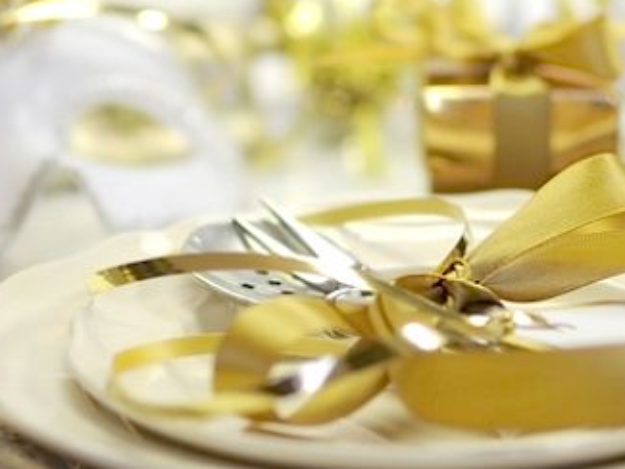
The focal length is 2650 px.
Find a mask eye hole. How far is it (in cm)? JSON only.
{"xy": [125, 137], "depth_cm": 116.0}
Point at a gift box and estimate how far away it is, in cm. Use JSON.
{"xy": [520, 108], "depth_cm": 102.0}
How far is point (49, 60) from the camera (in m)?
1.062
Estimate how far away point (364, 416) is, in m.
0.721
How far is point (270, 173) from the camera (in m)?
1.212
